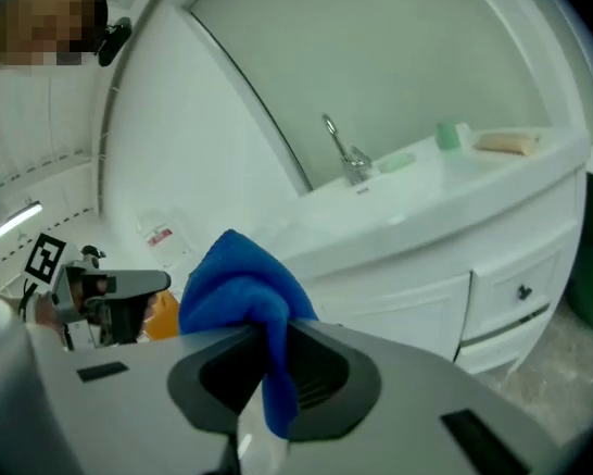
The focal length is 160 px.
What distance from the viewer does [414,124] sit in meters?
0.612

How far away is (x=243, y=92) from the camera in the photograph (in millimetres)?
679

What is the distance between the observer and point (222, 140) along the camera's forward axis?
0.775m

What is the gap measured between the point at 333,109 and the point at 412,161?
469 mm

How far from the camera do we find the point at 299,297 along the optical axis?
0.109m

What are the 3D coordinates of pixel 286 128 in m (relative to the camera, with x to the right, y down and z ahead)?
(-0.047, -0.606, 0.817)

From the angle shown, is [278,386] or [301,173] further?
[301,173]

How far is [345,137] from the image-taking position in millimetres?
750

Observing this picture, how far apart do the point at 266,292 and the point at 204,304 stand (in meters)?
0.041

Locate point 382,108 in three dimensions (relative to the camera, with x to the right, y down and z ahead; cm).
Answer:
(42.7, -61.4, 62.9)

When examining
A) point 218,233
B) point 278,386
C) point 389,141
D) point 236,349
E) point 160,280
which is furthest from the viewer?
point 218,233

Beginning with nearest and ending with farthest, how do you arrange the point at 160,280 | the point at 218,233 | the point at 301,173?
the point at 160,280, the point at 301,173, the point at 218,233

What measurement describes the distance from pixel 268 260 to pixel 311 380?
7.8 centimetres

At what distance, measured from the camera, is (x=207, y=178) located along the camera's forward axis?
2.982 ft

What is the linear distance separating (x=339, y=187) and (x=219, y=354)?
27.98 inches

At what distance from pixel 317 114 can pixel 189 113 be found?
2.586 feet

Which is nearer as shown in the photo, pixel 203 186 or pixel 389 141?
pixel 389 141

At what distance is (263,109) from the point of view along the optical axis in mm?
785

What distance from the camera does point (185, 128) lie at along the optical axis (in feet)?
2.657

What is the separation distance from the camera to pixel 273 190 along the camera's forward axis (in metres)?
0.813

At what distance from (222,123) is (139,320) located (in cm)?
95.9

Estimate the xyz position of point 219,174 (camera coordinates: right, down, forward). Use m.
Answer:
(-0.446, -0.376, 0.868)

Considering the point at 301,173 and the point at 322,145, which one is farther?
the point at 301,173
